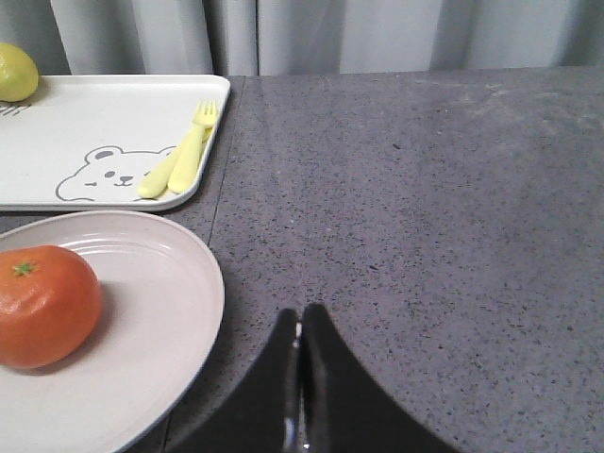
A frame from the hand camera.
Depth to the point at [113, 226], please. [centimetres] The depth is 35.2 centimetres.
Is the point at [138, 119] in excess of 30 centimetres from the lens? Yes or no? yes
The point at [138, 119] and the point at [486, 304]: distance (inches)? 15.9 inches or so.
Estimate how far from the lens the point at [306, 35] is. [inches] Roughly 24.1 inches.
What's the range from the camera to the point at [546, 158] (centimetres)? Roughly 44.4 centimetres.
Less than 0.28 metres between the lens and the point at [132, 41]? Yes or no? no
